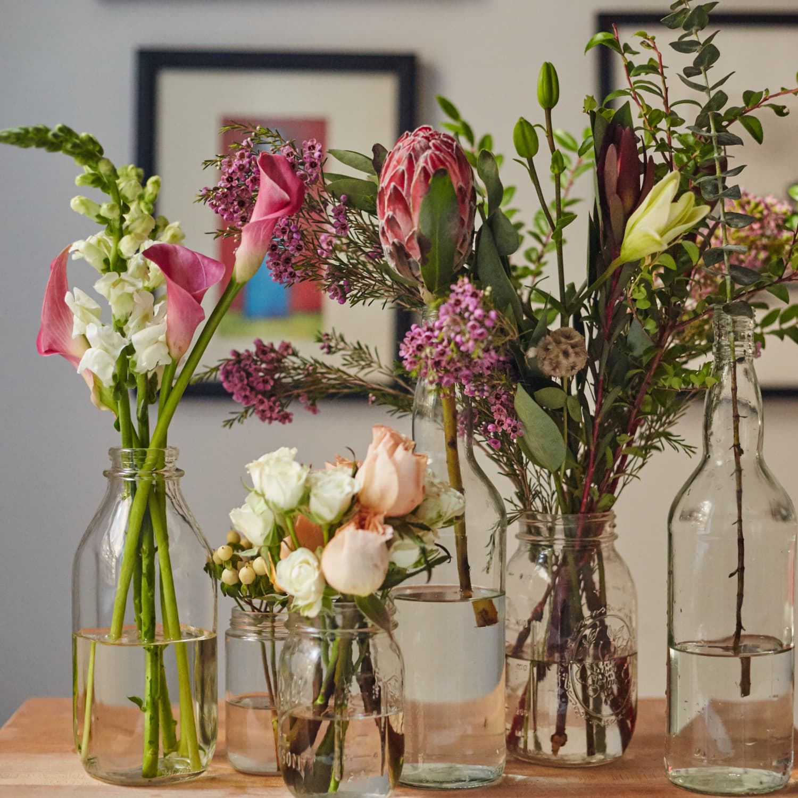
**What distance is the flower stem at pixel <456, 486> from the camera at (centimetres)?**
Looks like 88.3 centimetres.

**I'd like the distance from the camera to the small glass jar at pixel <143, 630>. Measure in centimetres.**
Roughly 88.3 centimetres from the viewpoint.

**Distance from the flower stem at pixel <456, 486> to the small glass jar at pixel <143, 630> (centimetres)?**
It comes to 21.8 centimetres.

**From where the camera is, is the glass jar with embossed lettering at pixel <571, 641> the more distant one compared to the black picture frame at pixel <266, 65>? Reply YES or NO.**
NO

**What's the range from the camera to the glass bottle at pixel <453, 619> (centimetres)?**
Close to 87.6 centimetres.

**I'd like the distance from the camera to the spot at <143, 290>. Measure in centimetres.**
Maybe 88.7 centimetres.

